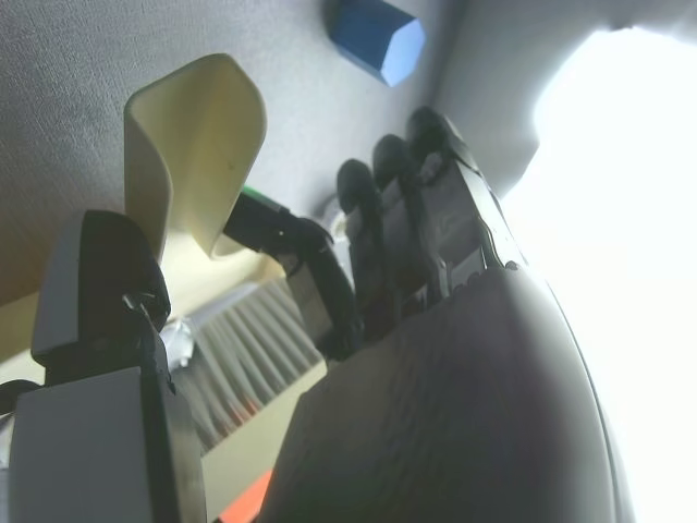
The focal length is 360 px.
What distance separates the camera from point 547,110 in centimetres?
24.4

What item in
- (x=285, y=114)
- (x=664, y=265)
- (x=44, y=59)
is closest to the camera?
(x=44, y=59)

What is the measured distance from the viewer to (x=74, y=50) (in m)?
0.102

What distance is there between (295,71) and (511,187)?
0.202 meters

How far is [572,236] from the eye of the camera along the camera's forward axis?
290 millimetres

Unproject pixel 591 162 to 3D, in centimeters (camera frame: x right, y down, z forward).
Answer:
(14.9, -7.8, 24.3)

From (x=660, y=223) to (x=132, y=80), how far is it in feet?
0.966

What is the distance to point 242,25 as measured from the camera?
0.450 ft

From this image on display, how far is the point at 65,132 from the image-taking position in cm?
11.3

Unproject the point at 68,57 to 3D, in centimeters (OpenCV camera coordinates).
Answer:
(-8.9, -6.4, 10.1)

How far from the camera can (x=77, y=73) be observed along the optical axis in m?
0.106

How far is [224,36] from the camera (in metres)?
0.135

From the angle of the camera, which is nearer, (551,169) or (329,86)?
(329,86)

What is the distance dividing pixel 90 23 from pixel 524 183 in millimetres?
279

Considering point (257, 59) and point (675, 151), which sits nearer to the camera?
point (257, 59)

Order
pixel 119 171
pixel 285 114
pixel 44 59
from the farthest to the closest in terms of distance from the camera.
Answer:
1. pixel 285 114
2. pixel 119 171
3. pixel 44 59

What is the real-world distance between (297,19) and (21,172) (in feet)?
0.393

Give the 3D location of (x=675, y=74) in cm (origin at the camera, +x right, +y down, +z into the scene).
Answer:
(15.7, -10.5, 18.1)

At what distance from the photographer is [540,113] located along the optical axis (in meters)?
0.249

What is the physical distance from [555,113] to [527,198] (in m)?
0.072

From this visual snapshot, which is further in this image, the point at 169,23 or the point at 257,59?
the point at 257,59

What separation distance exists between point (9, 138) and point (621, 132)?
0.288 meters

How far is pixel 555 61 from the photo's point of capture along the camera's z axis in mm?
223
